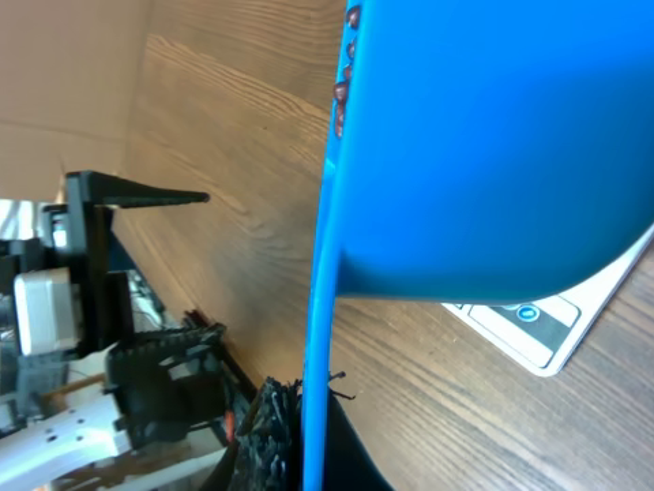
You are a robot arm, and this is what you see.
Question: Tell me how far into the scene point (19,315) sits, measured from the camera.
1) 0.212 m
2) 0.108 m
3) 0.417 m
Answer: 1

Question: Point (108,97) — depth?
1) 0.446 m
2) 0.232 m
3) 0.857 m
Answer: 3

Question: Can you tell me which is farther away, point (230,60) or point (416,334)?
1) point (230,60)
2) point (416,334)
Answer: 1

